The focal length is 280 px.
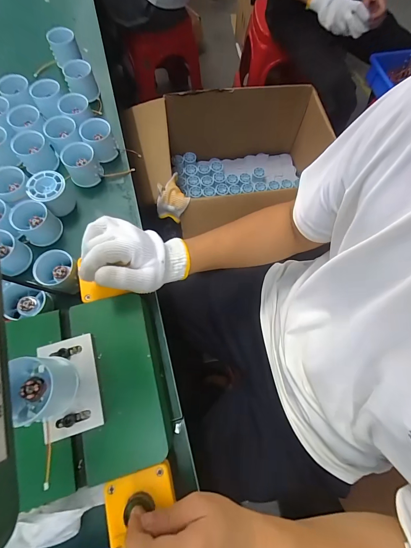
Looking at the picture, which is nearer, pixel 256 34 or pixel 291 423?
pixel 291 423

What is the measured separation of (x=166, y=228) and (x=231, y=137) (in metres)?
0.502

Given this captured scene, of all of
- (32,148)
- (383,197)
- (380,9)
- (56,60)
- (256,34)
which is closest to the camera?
(383,197)

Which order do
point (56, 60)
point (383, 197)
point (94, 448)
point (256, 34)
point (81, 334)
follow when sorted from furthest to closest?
point (256, 34), point (56, 60), point (81, 334), point (94, 448), point (383, 197)

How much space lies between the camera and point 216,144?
1245 millimetres

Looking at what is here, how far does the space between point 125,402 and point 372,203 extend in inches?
13.10

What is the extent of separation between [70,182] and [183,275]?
0.266 metres

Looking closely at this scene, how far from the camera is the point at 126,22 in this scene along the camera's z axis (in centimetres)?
106.8

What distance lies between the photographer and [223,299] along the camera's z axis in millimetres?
609

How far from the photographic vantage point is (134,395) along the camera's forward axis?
1.113 feet

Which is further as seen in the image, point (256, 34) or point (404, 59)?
point (256, 34)

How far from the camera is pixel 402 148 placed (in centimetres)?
22.3

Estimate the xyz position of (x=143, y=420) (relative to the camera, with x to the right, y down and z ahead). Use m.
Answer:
(-0.068, 0.161, 0.333)

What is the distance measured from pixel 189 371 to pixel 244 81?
1.765 m

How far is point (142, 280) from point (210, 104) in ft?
3.138

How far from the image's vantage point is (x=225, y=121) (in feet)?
3.739

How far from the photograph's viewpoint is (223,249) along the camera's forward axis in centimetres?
44.2

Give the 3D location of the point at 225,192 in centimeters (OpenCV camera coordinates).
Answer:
(8.8, -36.0, 121.8)

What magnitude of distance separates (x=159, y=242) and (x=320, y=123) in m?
1.147

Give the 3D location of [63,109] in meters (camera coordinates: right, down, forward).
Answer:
(-0.256, -0.299, 0.507)

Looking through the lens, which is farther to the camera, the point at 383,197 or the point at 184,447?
the point at 184,447

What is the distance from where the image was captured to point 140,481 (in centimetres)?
32.1

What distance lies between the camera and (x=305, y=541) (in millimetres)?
306
